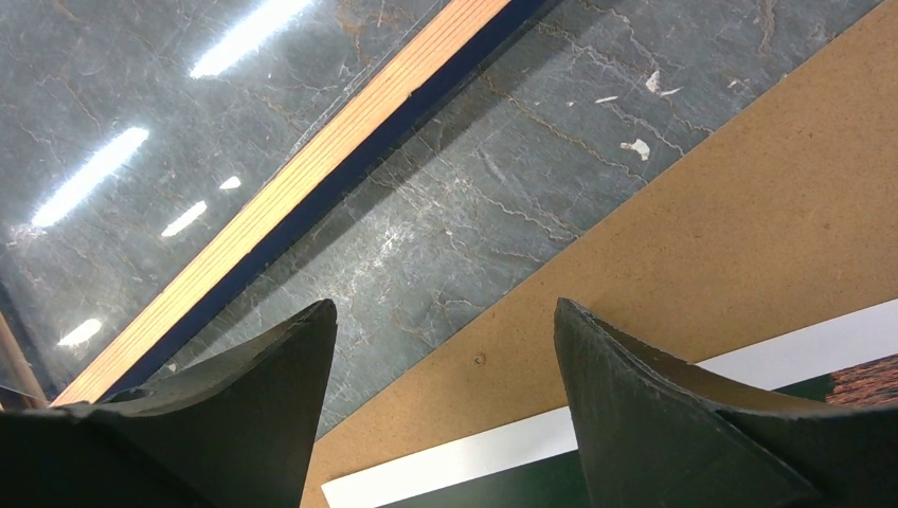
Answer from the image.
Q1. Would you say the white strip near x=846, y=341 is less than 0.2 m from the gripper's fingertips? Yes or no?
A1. yes

